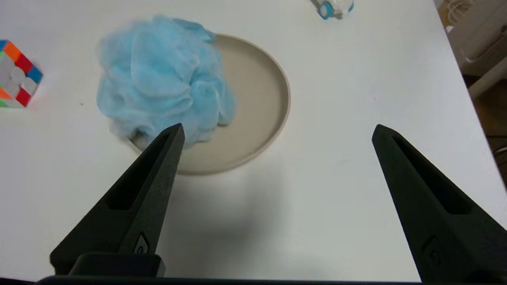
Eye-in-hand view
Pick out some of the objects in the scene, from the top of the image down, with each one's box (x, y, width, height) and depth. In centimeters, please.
- beige plate: [178, 34, 112, 141], 35.2 cm
- rubik's cube: [0, 40, 42, 68], 30.5 cm

